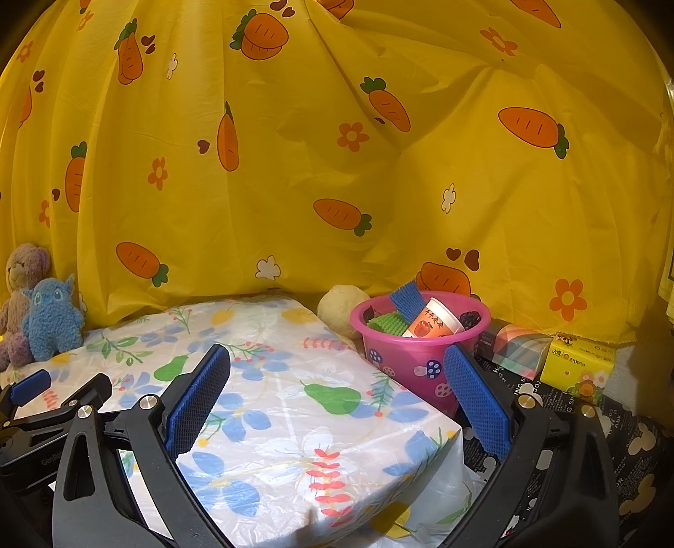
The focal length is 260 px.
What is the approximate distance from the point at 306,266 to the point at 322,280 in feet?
0.214

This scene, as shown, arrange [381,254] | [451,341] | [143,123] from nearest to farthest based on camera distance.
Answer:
[451,341]
[143,123]
[381,254]

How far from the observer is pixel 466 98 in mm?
425

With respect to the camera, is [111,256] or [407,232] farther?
[407,232]

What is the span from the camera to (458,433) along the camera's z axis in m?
0.250

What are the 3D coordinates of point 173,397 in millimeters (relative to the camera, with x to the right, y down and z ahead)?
(-55, 41, 69)

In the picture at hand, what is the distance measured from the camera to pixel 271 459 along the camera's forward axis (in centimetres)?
22.9

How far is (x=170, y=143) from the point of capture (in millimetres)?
456

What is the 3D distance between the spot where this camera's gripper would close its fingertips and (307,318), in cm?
45.1

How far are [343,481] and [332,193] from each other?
0.648 meters

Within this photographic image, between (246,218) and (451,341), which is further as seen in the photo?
(246,218)

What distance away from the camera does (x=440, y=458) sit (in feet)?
0.781

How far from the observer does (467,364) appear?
9.0cm

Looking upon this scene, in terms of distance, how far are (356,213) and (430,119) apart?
33.2 centimetres

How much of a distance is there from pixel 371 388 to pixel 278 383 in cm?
14.0

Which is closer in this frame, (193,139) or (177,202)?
(193,139)

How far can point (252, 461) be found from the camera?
22.3 centimetres

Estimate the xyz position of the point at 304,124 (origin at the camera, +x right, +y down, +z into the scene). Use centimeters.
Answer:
(-8.0, -39.6, 59.8)

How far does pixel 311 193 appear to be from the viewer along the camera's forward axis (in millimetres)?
678

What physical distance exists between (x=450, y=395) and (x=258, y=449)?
30.2 cm

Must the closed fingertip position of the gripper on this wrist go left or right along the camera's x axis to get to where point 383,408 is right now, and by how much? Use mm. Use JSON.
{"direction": "right", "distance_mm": 63}

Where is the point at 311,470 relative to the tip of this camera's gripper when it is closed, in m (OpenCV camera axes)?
(-0.026, 0.166, 0.087)

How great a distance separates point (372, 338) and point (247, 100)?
0.631 meters

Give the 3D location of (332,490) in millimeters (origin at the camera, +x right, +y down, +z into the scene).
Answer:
(-2, 210, 191)

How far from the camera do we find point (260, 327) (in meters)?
0.525

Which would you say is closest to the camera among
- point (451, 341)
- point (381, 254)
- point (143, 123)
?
point (451, 341)

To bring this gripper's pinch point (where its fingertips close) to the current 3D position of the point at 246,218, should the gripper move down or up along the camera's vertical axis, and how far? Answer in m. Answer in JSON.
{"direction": "up", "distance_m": 0.164}
